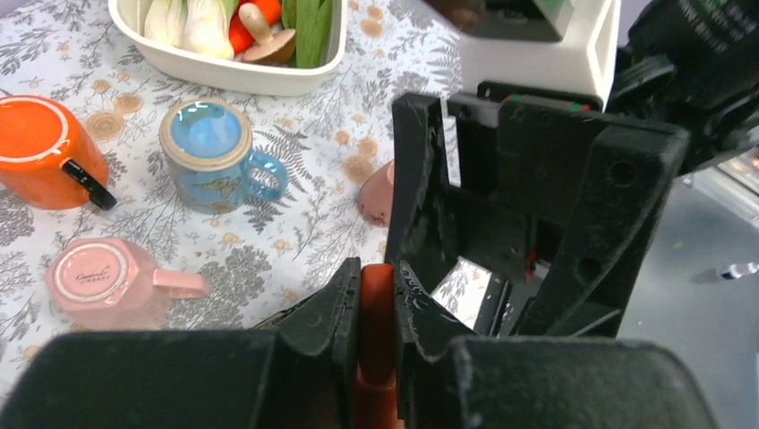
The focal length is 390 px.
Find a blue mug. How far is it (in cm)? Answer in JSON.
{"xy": [222, 173], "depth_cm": 37.4}
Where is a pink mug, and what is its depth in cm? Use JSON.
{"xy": [112, 290], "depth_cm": 30.0}
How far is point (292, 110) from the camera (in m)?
0.544
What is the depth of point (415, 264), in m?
0.181
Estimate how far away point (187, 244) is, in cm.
43.5
